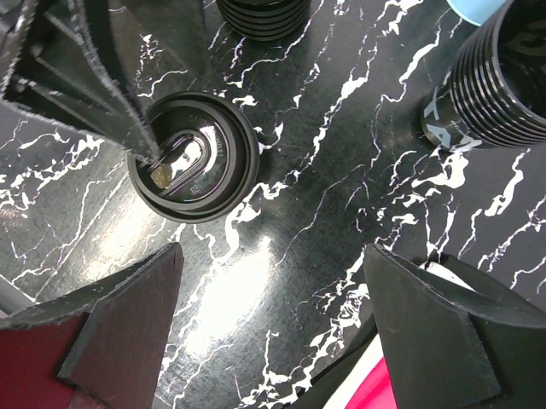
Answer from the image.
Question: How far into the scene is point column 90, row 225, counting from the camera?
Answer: 33.1 centimetres

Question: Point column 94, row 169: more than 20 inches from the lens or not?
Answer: No

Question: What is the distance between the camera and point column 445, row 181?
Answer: 31.5 centimetres

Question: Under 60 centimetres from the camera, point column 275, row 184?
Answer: Yes

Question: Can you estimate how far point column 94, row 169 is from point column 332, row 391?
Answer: 31.6 centimetres

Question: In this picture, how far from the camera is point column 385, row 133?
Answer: 31.8 centimetres

